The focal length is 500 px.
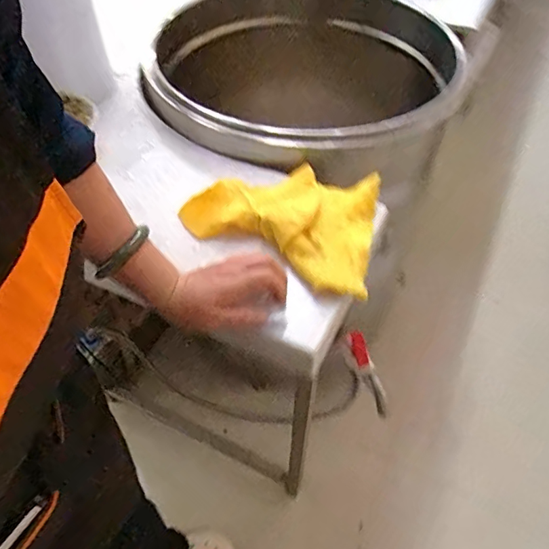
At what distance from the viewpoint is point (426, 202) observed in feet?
3.457

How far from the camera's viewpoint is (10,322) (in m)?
0.241

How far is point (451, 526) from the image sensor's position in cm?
141.4

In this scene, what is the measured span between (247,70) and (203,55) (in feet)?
0.540

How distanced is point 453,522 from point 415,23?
51.29 inches

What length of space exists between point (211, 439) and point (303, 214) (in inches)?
32.22

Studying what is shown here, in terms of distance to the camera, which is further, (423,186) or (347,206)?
(423,186)

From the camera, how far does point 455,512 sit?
4.683 feet

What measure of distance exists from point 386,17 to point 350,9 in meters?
0.107

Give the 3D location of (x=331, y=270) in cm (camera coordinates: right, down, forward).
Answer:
(6.6, -0.5, 57.2)

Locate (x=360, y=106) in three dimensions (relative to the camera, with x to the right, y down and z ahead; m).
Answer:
(0.201, -0.391, 1.150)

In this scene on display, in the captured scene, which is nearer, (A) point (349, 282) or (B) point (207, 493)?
(A) point (349, 282)

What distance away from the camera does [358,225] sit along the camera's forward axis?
63.3cm

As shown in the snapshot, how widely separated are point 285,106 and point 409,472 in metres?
1.128

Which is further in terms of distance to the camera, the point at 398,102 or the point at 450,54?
the point at 398,102

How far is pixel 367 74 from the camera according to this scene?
3.669 ft

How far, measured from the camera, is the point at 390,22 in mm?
1050

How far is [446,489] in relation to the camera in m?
1.442

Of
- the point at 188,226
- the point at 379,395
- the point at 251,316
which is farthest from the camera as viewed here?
the point at 379,395

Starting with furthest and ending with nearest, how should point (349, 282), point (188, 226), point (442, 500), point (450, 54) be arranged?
point (442, 500), point (450, 54), point (188, 226), point (349, 282)

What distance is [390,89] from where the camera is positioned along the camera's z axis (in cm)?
106.5

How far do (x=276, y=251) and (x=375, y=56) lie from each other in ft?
2.311

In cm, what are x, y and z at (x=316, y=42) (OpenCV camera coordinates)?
(10.4, -57.6, 123.1)
